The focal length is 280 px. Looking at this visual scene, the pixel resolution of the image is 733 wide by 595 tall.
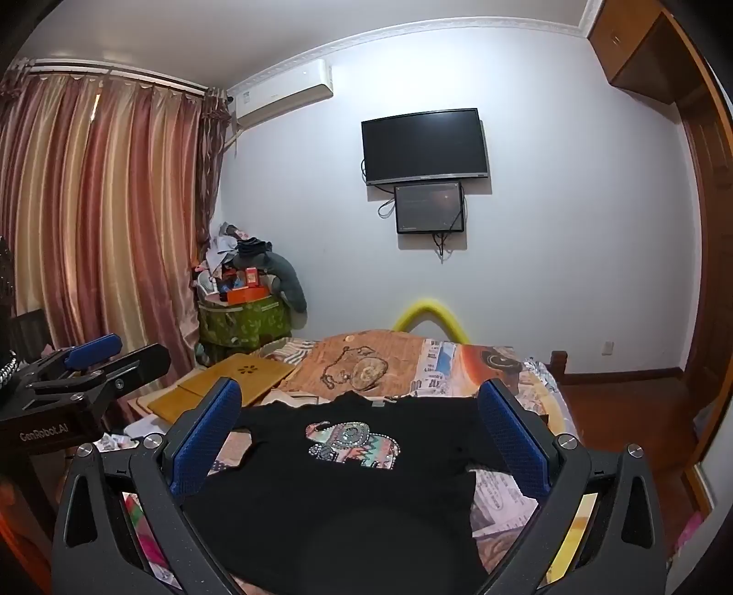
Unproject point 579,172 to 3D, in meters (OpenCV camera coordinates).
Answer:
(1.301, -0.776, 1.145)

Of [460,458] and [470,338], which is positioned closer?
[460,458]

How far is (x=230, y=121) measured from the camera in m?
1.924

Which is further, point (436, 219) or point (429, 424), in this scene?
point (436, 219)

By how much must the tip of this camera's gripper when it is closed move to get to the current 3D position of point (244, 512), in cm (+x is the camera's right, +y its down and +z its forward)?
(-16.6, 26.7, 17.5)

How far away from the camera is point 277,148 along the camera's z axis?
1.837 m

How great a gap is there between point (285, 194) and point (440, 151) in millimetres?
1118

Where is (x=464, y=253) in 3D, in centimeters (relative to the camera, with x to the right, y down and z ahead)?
(61.7, -29.3, 154.6)

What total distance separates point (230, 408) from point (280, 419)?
547 millimetres

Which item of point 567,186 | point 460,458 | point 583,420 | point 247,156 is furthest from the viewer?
point 247,156

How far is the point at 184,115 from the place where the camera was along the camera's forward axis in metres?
1.597

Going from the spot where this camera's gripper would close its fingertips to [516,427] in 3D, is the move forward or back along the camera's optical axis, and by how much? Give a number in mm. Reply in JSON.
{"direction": "back", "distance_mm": 48}

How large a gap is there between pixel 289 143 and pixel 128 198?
47.82 inches

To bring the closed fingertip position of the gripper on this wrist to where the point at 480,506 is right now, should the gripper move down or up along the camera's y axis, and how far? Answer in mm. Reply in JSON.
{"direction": "down", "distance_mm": 259}

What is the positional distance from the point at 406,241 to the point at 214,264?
1386 millimetres

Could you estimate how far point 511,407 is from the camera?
0.090 m

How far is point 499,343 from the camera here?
62.12 inches

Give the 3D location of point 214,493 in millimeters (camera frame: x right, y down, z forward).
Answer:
(-231, 304, 336)

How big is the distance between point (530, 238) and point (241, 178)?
7.034ft

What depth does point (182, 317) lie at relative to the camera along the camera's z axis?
1.752 m

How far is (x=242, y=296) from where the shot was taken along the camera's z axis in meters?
1.661

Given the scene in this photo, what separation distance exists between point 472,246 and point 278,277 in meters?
1.250

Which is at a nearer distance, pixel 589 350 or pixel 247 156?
pixel 589 350

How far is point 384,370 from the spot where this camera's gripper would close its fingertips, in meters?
0.741

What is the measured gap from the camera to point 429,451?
1.437ft

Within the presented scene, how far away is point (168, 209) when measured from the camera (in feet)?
5.314

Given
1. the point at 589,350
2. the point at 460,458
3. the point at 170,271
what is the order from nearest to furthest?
the point at 460,458
the point at 589,350
the point at 170,271
